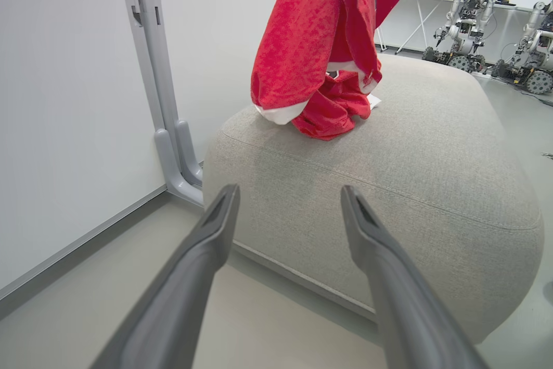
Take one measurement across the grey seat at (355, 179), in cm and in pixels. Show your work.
True span ≈ 52.0 cm
Edges: (208, 147), (543, 222)
Span in pixels = √((543 − 208)² + (222 − 147)²) = 343 px
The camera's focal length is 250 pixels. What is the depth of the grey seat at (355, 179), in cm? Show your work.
Depth = focal length × true span ÷ span in pixels = 250 × 52.0 ÷ 343 = 37.9 cm
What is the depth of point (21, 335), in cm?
43.6
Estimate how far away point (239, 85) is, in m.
0.877
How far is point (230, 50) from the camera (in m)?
0.784
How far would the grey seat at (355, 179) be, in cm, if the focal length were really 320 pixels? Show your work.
Depth = focal length × true span ÷ span in pixels = 320 × 52.0 ÷ 343 = 48.5 cm
